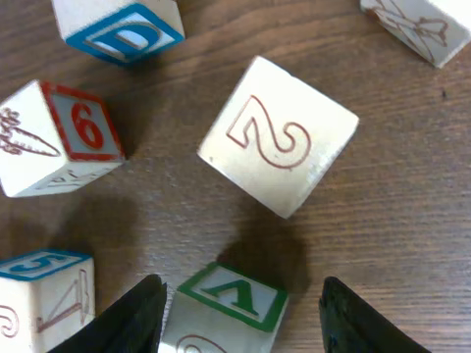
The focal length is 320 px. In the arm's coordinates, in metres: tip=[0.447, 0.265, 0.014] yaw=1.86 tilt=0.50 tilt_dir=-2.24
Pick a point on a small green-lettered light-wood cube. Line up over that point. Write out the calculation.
Small green-lettered light-wood cube: pixel (227, 312)
Where the gripper would land: (240, 292)
Gap right in the picture ≈ -0.001 m
Gap up in the picture ≈ -0.002 m
Picture right, in the arm's axes = (cos(yaw), sin(yaw)) = (cos(1.86), sin(1.86)) = (-0.285, 0.958)
Picture up, in the arm's axes = (-sin(yaw), cos(yaw)) = (-0.958, -0.285)
Move = gap right × picture right + gap up × picture up = -0.001 × (-0.285, 0.958) + (-0.002) × (-0.958, -0.285) = (0.002, 0.000) m
Goal = tip + move = (0.447, 0.265) + (0.002, 0.000) = (0.449, 0.265) m
Length of the move = √(0.002² + 0.000²) = 0.002 m
Lined up before the move (within 0.02 m)? 0.002 < 0.02, so yes
